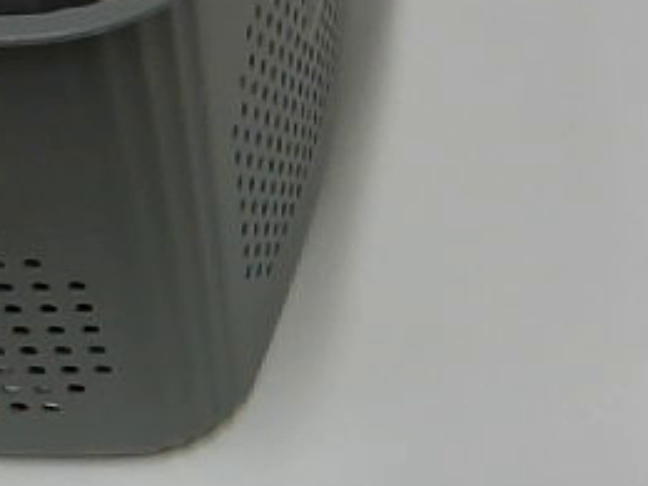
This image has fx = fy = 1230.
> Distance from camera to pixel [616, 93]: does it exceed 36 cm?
Yes.
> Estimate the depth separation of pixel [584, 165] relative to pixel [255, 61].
15.2 cm.
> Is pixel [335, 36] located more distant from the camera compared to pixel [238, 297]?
Yes.
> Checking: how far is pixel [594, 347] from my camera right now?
45.7 cm.
